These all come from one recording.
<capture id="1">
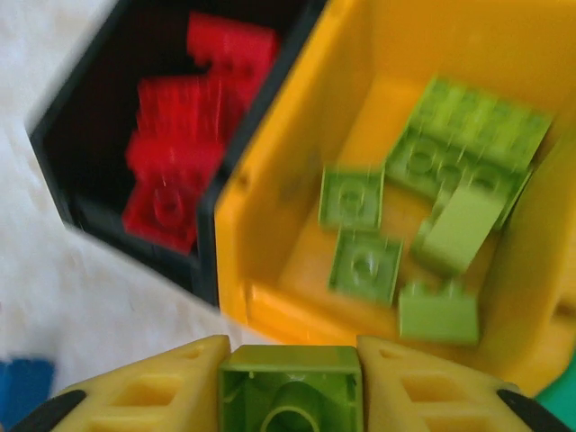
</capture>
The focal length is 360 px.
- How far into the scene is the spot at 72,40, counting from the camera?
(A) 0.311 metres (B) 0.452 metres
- A
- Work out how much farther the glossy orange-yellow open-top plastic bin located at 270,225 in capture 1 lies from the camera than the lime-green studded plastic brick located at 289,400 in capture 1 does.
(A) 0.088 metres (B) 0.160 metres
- A
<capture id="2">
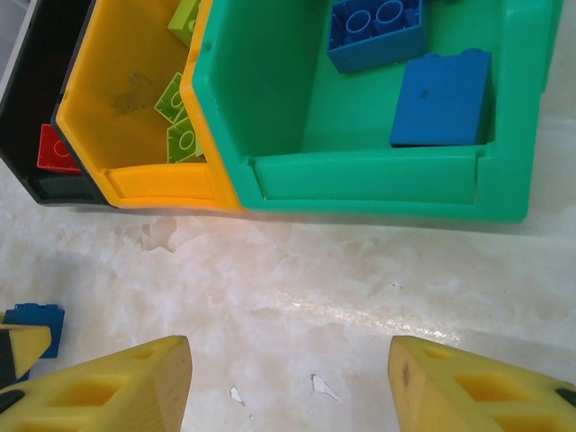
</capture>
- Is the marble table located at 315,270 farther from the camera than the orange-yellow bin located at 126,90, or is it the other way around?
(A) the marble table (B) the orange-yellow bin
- B
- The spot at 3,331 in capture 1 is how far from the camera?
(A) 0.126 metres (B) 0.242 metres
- B
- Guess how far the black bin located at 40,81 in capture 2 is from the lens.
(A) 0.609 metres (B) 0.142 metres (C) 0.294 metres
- C
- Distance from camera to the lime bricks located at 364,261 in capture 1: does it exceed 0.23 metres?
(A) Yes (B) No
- B
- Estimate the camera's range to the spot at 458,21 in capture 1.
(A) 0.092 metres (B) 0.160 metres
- B
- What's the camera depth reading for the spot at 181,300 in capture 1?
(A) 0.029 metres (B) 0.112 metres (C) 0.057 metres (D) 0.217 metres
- D
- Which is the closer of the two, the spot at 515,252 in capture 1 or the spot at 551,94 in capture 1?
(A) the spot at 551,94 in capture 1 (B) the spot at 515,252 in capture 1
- B
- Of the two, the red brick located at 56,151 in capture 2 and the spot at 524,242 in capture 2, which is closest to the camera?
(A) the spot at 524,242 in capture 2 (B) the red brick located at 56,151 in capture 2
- A
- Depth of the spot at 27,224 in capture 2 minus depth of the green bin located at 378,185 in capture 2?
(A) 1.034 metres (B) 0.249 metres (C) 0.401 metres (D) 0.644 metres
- B
